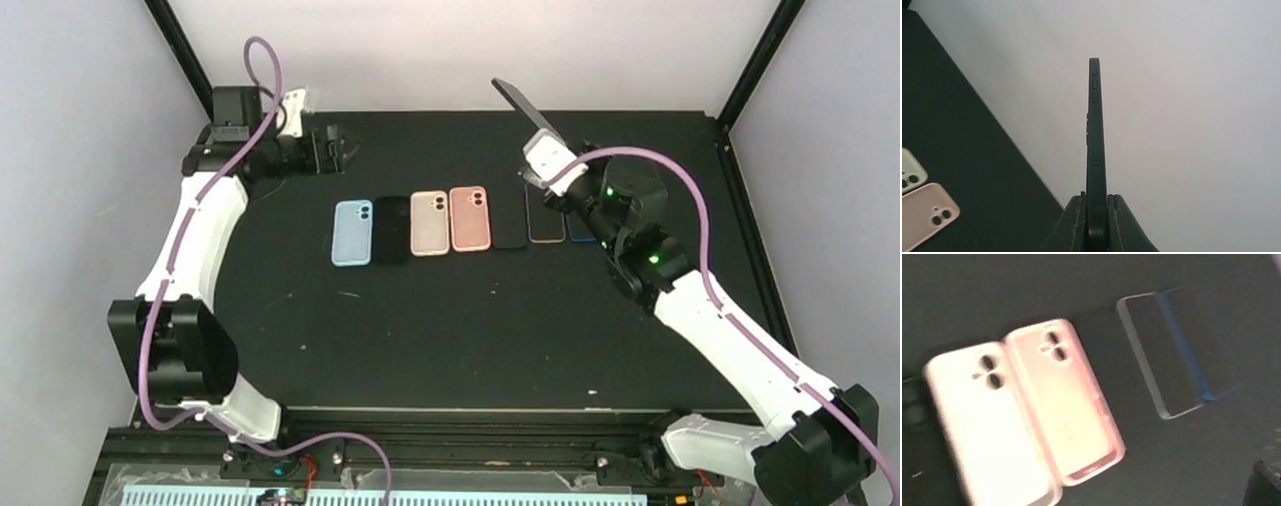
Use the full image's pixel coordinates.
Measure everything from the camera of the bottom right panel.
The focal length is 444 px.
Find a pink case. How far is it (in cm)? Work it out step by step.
Location: (1062, 401)
Edges: (1034, 325), (1097, 474)
Apparent size = sqrt((1097 - 1034)**2 + (474 - 325)**2) = 162 px
Real size ~ 15.3 cm
Distance = focal length * real size / apparent size = 444 * 15.3 / 162 = 41.9 cm
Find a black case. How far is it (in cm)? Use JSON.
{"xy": [905, 480], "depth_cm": 32.4}
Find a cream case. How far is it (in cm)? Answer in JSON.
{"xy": [990, 446], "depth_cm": 36.7}
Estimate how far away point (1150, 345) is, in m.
0.512
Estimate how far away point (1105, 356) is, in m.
0.471
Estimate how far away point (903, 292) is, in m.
0.383
